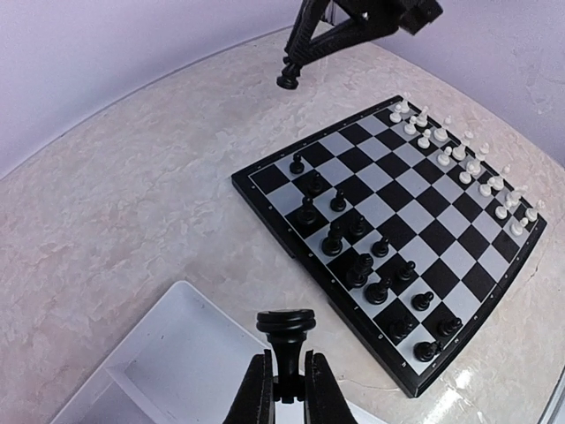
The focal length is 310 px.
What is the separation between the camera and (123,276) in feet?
0.92

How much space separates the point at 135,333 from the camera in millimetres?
220

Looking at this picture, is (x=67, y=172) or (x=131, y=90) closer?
(x=67, y=172)

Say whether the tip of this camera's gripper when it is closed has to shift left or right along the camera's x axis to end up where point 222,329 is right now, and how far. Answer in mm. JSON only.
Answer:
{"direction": "left", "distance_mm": 54}

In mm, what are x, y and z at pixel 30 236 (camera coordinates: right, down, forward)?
(-319, 30, 301)

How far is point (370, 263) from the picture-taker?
0.23 m

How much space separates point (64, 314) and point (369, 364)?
299mm

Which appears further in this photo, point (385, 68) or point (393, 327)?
point (385, 68)

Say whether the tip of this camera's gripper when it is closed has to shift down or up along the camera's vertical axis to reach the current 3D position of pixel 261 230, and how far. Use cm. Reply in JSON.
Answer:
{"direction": "up", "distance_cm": 3.3}

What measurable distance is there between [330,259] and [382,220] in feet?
0.23

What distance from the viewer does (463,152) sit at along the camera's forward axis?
1.128 ft

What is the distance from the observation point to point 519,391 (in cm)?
20.7

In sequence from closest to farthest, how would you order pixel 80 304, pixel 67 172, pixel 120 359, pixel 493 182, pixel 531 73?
pixel 120 359 → pixel 80 304 → pixel 493 182 → pixel 67 172 → pixel 531 73

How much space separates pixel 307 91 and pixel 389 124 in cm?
13.9

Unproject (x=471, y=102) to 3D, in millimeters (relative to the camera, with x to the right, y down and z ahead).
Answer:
(331, -193, 457)

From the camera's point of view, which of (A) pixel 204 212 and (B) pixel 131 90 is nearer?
(A) pixel 204 212

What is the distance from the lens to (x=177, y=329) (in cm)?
25.2

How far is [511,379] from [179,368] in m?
0.31

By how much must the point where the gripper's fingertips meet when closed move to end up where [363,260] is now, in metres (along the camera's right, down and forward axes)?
(0.060, -0.014, 0.138)

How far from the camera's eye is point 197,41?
51.5cm

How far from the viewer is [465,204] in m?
0.31

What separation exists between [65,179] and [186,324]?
273mm

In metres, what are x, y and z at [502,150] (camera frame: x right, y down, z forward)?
(0.336, -0.095, 0.391)

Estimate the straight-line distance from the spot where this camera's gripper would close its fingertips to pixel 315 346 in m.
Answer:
0.17

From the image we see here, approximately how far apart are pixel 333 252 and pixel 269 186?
98 mm

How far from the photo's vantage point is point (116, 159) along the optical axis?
0.37m

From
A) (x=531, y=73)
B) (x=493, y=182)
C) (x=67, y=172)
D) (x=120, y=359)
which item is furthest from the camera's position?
(x=531, y=73)
